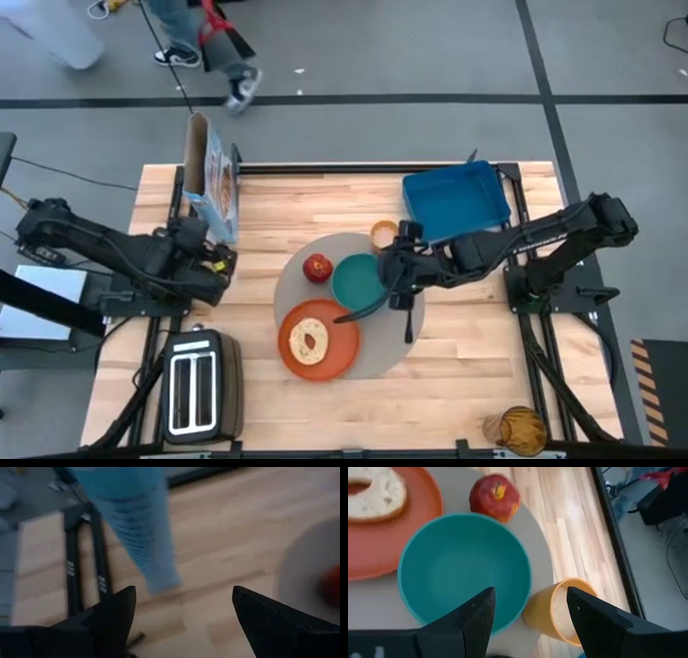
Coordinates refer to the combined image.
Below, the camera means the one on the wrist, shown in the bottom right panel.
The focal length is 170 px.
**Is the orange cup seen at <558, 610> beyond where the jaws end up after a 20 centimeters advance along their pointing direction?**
No.

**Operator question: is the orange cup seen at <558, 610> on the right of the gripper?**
Yes.

